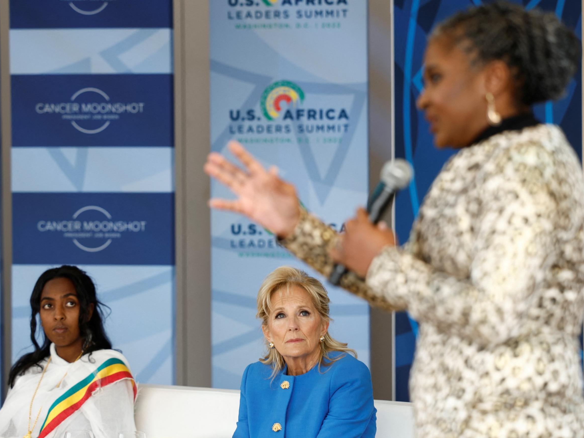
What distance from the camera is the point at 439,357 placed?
2.17 meters

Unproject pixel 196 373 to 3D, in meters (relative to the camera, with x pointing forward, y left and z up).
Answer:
(8.81, 0.62, -1.00)

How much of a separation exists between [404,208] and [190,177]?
1419 millimetres

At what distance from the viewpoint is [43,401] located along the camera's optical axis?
18.6ft

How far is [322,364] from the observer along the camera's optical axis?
207 inches

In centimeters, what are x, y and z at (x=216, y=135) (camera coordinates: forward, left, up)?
(877, 49, 54)

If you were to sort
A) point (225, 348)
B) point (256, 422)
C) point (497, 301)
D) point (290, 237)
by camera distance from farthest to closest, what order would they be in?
point (225, 348), point (256, 422), point (290, 237), point (497, 301)

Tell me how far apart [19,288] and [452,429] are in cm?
716

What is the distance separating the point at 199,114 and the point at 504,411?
22.6 feet

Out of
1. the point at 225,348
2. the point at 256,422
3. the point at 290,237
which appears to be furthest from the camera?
the point at 225,348

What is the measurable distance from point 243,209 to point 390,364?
6391mm

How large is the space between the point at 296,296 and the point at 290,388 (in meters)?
0.42

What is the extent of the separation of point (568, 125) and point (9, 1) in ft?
12.2

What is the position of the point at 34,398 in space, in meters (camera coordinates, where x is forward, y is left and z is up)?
(5.71, 1.08, -0.76)

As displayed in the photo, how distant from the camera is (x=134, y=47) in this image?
8865 millimetres

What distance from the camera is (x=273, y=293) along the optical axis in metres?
5.44

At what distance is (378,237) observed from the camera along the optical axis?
6.98ft

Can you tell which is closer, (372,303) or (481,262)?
(481,262)

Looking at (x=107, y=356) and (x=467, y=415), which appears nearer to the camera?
(x=467, y=415)

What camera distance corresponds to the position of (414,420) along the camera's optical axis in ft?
7.58

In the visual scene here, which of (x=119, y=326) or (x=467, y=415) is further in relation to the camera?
(x=119, y=326)

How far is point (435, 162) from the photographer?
27.4ft

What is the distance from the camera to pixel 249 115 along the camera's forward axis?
28.7 feet
